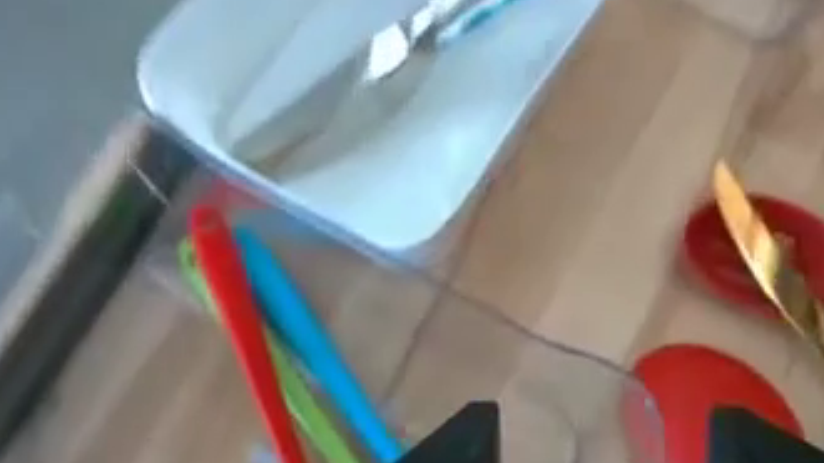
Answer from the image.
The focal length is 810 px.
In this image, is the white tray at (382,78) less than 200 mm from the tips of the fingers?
no

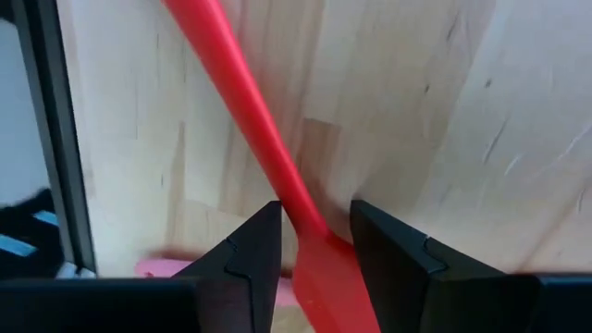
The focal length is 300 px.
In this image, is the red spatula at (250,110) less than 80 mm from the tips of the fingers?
yes

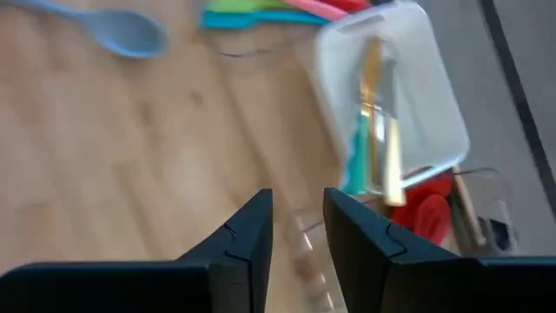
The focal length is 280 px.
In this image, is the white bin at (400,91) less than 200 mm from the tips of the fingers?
no

